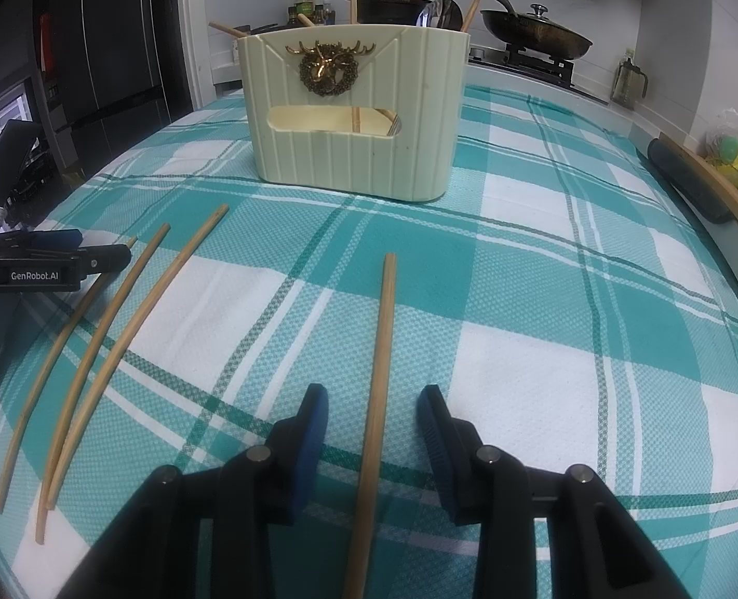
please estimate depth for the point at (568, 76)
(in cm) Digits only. 56.5
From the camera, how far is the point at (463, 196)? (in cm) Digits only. 23.0
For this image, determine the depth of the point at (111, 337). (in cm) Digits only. 13.9
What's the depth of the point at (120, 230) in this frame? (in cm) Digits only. 21.0
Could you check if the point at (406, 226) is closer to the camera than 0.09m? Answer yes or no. No
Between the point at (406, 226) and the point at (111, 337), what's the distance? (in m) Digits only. 0.195
